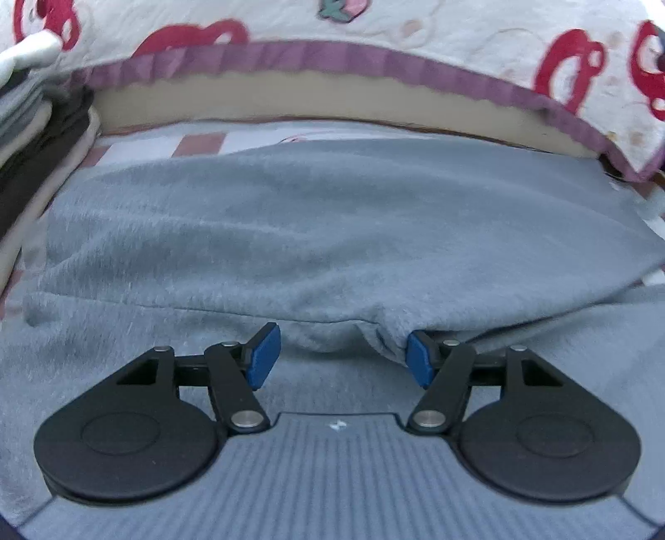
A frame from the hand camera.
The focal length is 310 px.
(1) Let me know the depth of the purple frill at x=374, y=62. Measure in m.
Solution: 0.393 m
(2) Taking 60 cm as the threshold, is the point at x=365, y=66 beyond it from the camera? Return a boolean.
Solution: False
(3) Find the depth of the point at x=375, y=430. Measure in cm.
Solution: 6.1 cm
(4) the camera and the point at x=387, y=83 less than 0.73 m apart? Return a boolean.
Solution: True
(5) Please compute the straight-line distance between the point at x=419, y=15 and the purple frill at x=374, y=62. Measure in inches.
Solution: 4.2 in
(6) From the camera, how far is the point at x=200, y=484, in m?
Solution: 0.043 m
